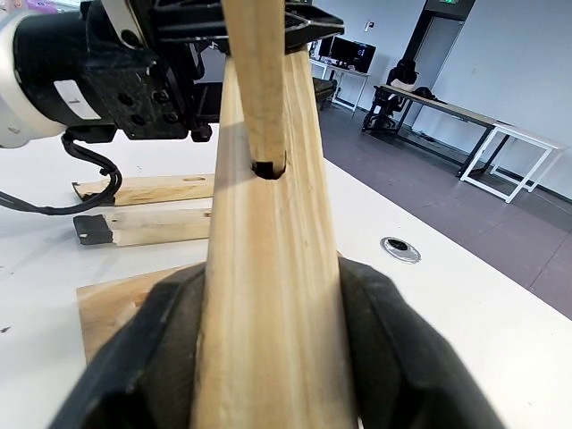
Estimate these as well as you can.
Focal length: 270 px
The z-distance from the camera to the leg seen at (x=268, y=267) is 8.3 cm.
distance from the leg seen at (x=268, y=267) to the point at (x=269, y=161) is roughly 3.6 cm
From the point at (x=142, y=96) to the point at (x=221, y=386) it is 14.3 cm.
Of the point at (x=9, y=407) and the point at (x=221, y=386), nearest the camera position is the point at (x=221, y=386).
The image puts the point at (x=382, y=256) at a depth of 36.8 cm.
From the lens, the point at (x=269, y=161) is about 9.2 cm away.
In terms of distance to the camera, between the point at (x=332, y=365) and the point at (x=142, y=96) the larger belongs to the point at (x=142, y=96).
